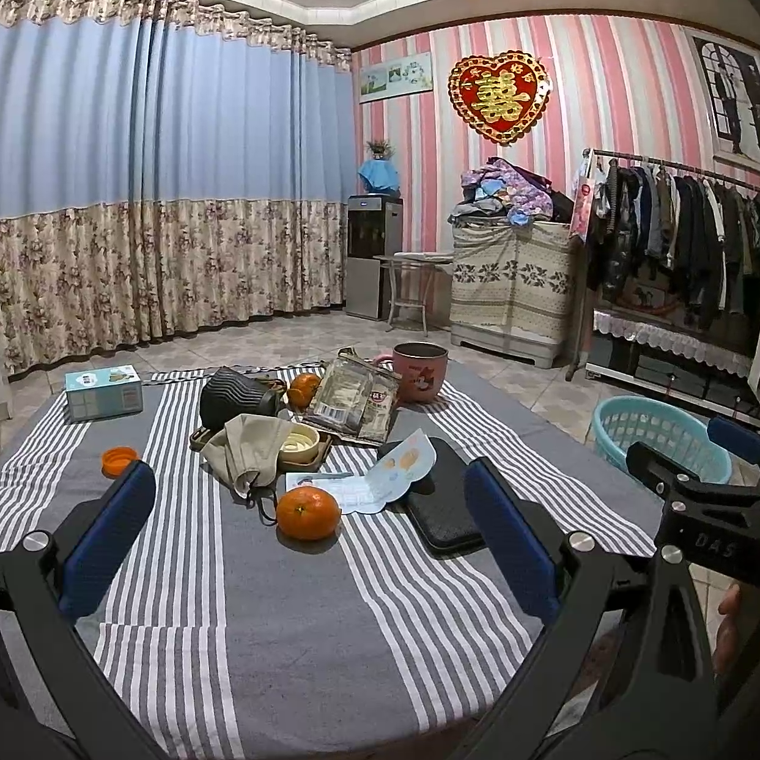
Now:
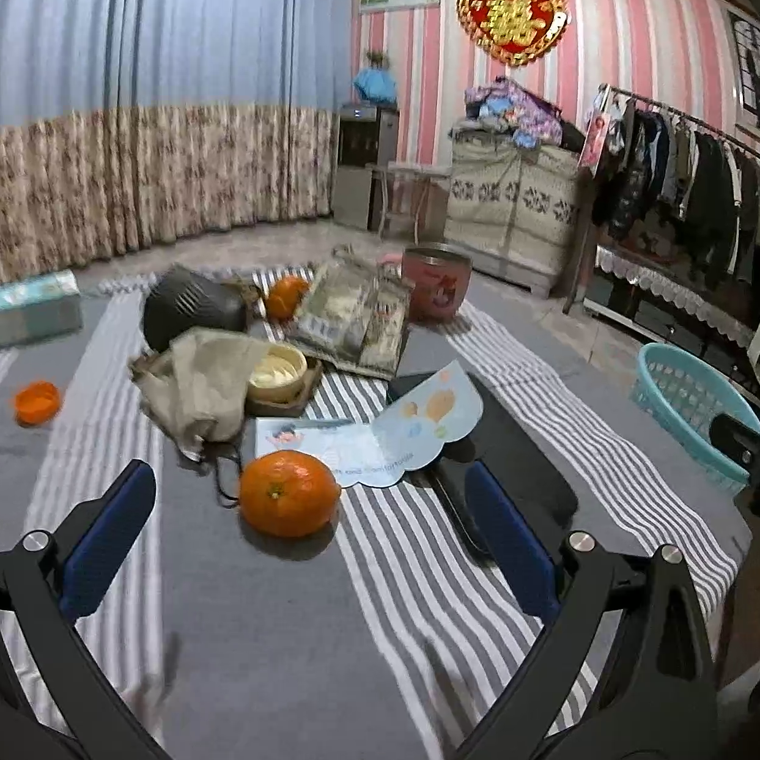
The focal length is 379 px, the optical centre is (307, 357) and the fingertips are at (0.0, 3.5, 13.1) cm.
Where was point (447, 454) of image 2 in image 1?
[414, 490]
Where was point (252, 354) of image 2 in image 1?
[281, 430]
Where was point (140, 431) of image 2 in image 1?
[203, 482]
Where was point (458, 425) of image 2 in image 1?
[420, 470]
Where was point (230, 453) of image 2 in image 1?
[269, 495]
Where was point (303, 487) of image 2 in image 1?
[317, 505]
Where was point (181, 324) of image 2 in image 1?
[231, 411]
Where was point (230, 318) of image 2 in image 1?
[265, 406]
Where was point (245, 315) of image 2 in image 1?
[275, 404]
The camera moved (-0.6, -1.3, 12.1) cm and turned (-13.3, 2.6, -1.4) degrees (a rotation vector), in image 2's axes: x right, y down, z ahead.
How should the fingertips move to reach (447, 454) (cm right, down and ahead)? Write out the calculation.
In image 1: (414, 490)
Lens distortion: small
With the camera's turn undone = (414, 490) rotated by (13.3, -2.6, 1.4) degrees = (389, 398)
Shift in x = 389 - 447 = -58 px
Pixels from centre = 389 - 307 = 82 px
Depth = (focal length × move right - pixels from centre × move ahead) / shift = (379 × (-0.6) - 82 × 12.1) / (-58) = (-227.4 - 992.2) / (-58) = -1219.6 / (-58) = 21.0 cm
Right of the camera ≈ 8.3 cm
Down from the camera ≈ 5.8 cm
From the fingertips = (right, down, depth) - fingertips = (8.3, 5.8, 21.0) - (0.0, 3.5, 13.1) = (8.3, 2.3, 7.9) cm
If I closed now, would that point be between the fingertips? no
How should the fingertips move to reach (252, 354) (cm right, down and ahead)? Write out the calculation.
In image 1: (281, 430)
Lens distortion: too large to triangulate
Estimated depth ≈ 25.9 cm
Right of the camera = (x - centre x) × depth / focal length = (252 - 307) × 25.9 / 379 = -3.8 cm
Down from the camera = (y - centre y) × depth / focal length = (354 - 357) × 25.9 / 379 = -0.2 cm
From the fingertips = (right, down, depth) - fingertips = (-3.8, -0.2, 25.9) - (0.0, 3.5, 13.1) = (-3.8, -3.7, 12.8) cm
If I closed now, would that point be between the fingertips? no
